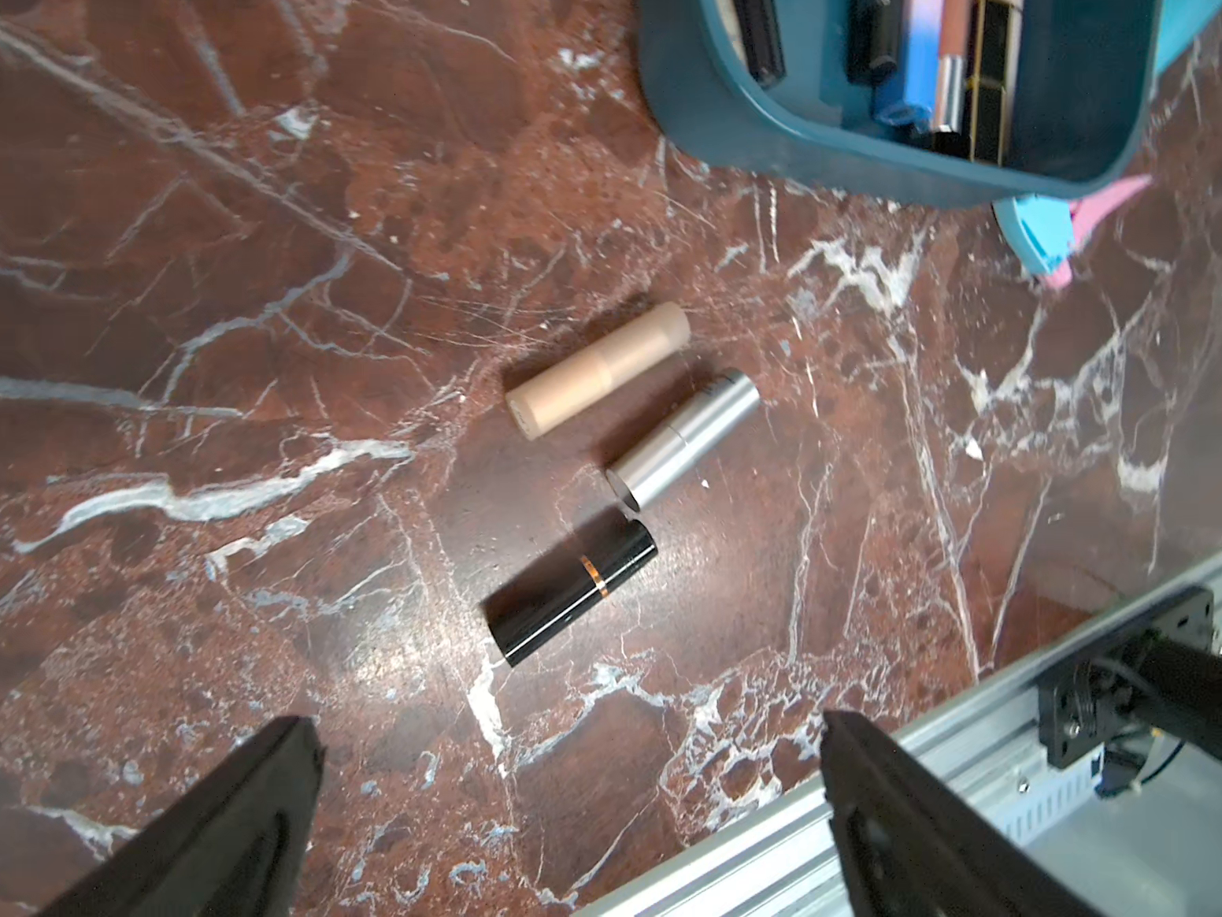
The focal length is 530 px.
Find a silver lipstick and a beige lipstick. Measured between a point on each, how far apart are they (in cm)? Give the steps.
Silver lipstick: pixel (684, 437), depth ≈ 23.1 cm
Beige lipstick: pixel (598, 369), depth ≈ 21.7 cm
Gap across the image ≈ 4.6 cm
Depth gap = 23.1 - 21.7 = 1.4 cm
Distance = √(gap across the image² + depth gap²) = √(4.6² + 1.4²) = 4.8 cm
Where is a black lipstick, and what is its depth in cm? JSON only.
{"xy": [570, 592], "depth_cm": 22.2}
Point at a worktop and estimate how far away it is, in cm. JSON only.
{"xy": [140, 463], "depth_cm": 18.1}
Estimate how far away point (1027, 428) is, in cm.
34.1
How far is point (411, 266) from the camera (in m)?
0.205
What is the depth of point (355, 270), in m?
0.198
